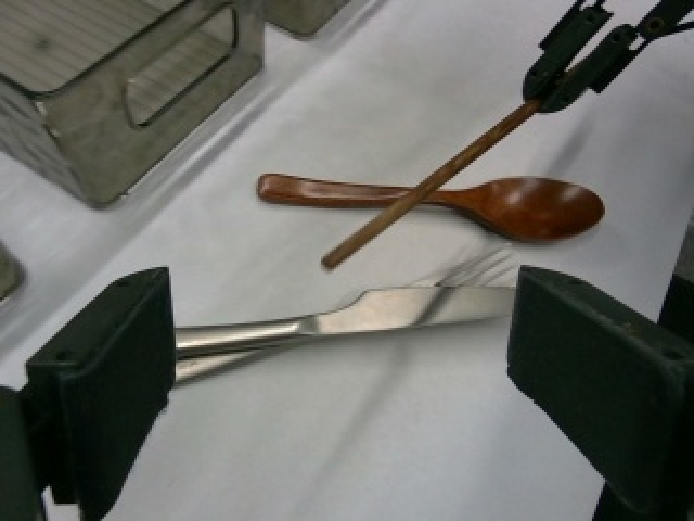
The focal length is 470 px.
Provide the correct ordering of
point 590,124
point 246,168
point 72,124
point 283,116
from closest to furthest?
point 72,124
point 246,168
point 283,116
point 590,124

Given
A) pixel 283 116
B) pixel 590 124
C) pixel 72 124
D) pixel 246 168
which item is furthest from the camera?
pixel 590 124

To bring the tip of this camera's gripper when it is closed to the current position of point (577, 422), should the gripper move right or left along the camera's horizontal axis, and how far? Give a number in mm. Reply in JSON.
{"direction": "right", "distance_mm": 40}

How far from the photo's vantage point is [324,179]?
0.874 ft

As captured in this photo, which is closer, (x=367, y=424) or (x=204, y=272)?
(x=367, y=424)

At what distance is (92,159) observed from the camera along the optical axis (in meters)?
0.209

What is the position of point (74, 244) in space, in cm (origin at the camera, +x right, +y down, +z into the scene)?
(-13.6, -0.8, 22.4)

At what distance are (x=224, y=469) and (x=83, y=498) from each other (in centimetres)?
13.0

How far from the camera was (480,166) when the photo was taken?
288mm

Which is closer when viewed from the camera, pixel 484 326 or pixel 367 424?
pixel 367 424

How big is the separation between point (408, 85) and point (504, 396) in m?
0.204

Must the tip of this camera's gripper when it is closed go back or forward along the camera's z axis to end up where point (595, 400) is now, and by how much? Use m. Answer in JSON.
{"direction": "back", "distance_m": 0.034}

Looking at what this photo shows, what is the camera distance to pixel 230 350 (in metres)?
0.205

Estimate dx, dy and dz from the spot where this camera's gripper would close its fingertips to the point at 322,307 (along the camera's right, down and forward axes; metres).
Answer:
(-0.012, 0.015, 0.114)

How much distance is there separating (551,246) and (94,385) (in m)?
0.250

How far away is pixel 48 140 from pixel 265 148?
0.114 metres

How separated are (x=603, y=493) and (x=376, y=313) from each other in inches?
4.71

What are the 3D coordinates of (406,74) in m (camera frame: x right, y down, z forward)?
(0.039, -0.125, 0.321)

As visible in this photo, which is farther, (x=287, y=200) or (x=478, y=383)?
(x=287, y=200)

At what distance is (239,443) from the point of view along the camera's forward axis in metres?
0.191

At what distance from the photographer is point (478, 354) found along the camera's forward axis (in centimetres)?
22.7

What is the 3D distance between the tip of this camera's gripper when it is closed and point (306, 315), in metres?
0.113

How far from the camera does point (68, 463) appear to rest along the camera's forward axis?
2.51 inches

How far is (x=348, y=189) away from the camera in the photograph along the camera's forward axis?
0.256 m

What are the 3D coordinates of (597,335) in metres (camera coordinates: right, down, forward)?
(0.040, 0.012, 0.079)

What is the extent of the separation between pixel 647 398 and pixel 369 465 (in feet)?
0.475

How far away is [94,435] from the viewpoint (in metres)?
0.064
